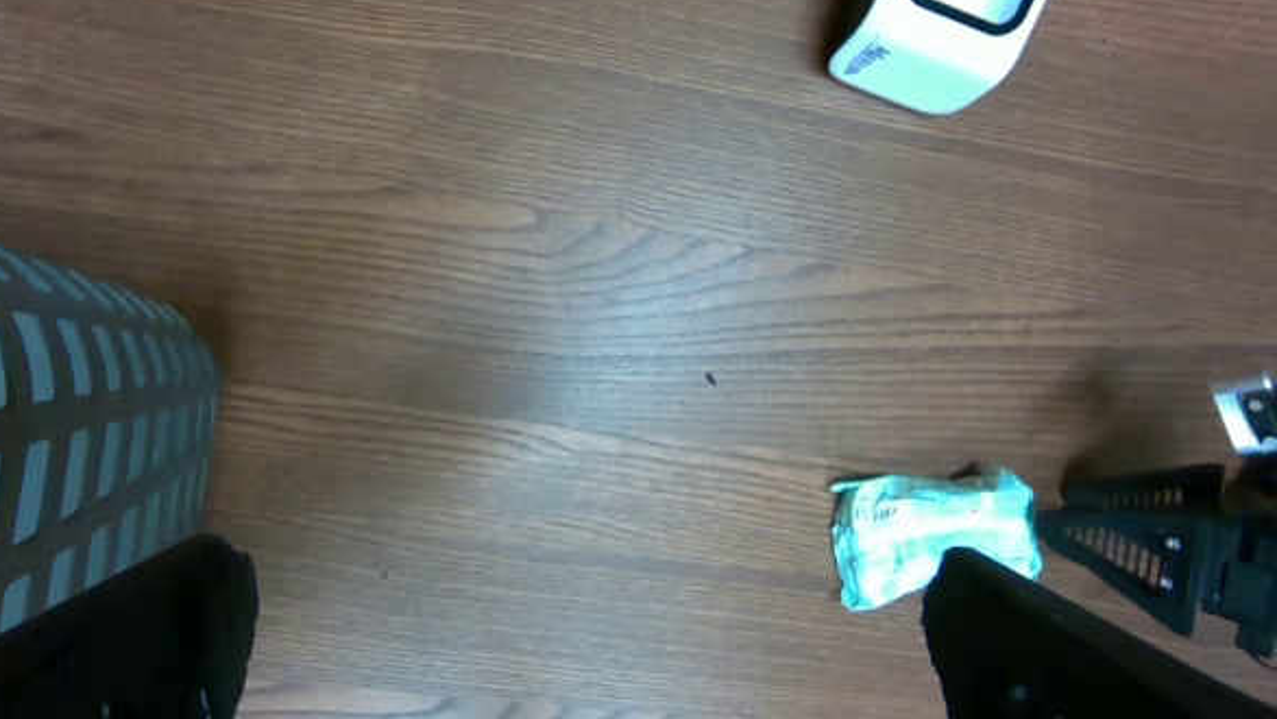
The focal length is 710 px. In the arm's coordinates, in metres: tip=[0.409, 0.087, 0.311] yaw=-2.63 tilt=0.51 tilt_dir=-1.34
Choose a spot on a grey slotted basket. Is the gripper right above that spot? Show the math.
Grey slotted basket: at (46, 458)
Going straight down, the gripper lands at: (500, 403)
Gap right in the picture ~ -0.129 m
Gap up in the picture ~ 0.000 m
Picture right, in the arm's axes = (cos(yaw), sin(yaw)) = (cos(-2.63), sin(-2.63)) = (-0.872, -0.490)
Picture up, in the arm's axes = (-sin(yaw), cos(yaw)) = (0.490, -0.872)
Move = gap right * picture right + gap up * picture up = -0.129 * (-0.872, -0.490) + 0.000 * (0.490, -0.872) = (0.112, 0.063) m
Target = tip + move = (0.409, 0.087) + (0.112, 0.063) = (0.521, 0.150) m
Length of the move = sqrt(0.112**2 + 0.063**2) = 0.129 m
Lined up (within 0.02 m)? 0.129 >= 0.02, so no
